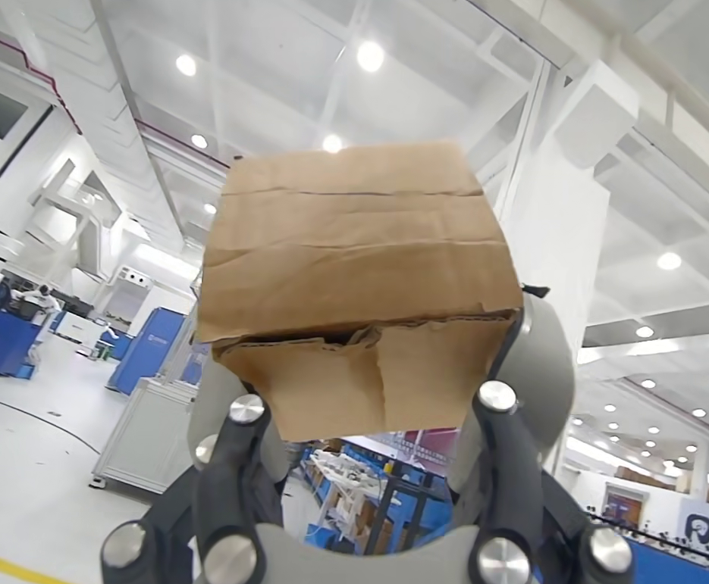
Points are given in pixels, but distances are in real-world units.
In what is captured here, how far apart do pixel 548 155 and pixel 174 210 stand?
6130mm

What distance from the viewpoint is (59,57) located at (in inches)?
168.73

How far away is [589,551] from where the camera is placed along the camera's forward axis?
0.065 meters

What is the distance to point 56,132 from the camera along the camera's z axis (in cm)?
543.3

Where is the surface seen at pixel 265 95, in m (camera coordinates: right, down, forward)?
(-1.119, -2.392, 4.719)

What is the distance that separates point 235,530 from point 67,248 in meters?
7.218

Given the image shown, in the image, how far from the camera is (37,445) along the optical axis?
3167 mm

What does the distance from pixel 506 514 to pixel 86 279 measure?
25.062 feet

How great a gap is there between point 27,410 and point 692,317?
8391mm

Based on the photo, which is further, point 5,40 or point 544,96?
point 5,40

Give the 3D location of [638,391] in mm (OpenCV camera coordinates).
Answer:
(5723, 2044, 6802)

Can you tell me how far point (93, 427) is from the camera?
4150 millimetres

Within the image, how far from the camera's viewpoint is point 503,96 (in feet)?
11.577

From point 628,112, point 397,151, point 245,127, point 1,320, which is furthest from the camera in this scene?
point 245,127

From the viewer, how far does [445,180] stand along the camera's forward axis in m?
0.118

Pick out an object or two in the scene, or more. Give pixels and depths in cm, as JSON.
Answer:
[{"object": "carton", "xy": [357, 263], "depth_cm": 9.9}]

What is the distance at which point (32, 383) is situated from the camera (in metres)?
4.778

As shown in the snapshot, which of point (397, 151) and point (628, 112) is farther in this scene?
point (628, 112)
